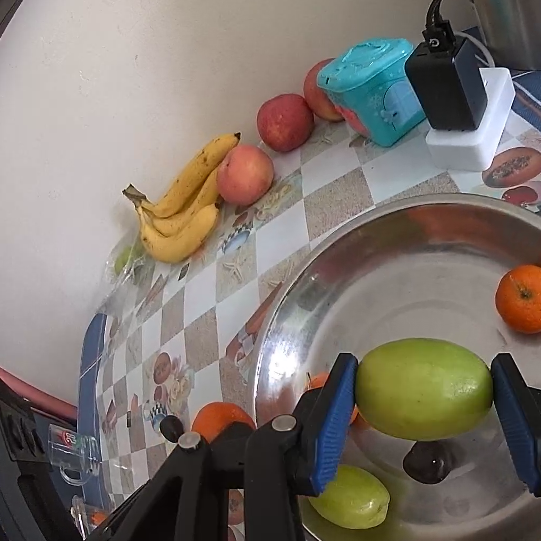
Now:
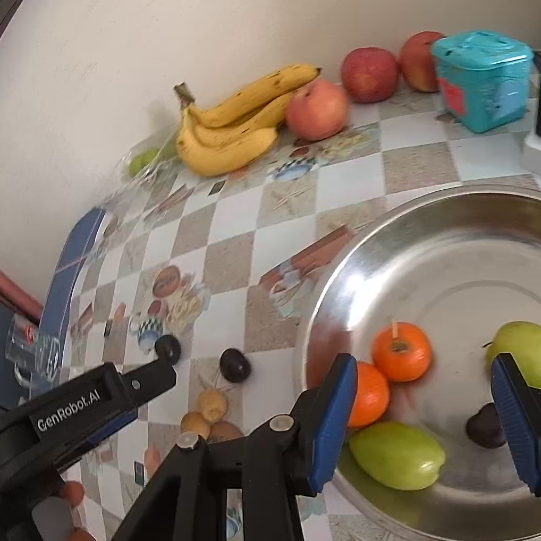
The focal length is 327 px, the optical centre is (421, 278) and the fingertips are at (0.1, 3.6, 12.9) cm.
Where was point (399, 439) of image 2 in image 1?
[341, 482]
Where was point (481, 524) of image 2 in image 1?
out of view
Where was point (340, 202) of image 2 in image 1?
[276, 260]
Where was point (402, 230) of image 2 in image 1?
[320, 274]
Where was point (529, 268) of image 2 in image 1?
[451, 279]
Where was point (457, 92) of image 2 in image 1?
[352, 114]
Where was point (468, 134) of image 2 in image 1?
[380, 151]
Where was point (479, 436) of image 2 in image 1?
[416, 473]
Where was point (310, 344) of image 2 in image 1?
[257, 407]
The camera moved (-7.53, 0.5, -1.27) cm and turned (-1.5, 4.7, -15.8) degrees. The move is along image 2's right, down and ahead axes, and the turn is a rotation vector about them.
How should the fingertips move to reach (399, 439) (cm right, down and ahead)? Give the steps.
Same point in image 1: (341, 482)
Lens distortion: too large to triangulate
Estimated depth ≈ 16.0 cm
Right of the camera ≈ -1.2 cm
Down from the camera ≈ 8.7 cm
From the fingertips = (right, down, depth) − fingertips = (-1.2, 8.7, 16.0) − (0.1, 3.6, 12.9) = (-1.3, 5.1, 3.1) cm
Between the fingers? no
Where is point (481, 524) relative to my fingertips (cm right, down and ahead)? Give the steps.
Same point in image 1: out of view, so can't triangulate
Estimated depth ≈ 14.1 cm
Right of the camera ≈ 3.3 cm
Down from the camera ≈ 13.6 cm
From the fingertips = (right, down, depth) − fingertips = (3.3, 13.6, 14.1) − (0.1, 3.6, 12.9) = (3.2, 10.0, 1.2) cm
Between the fingers? no
